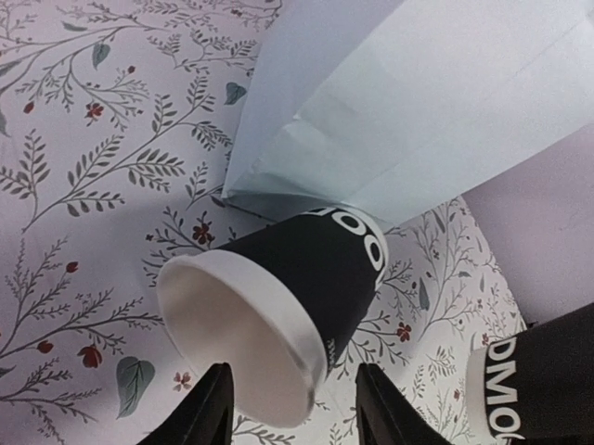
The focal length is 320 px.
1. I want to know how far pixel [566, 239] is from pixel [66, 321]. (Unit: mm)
595 mm
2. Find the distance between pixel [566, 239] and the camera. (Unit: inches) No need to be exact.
15 in
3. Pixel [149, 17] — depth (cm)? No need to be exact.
23 cm
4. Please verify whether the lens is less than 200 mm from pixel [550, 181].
No
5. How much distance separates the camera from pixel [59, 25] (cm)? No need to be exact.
18 cm
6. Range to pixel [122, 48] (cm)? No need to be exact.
20 cm
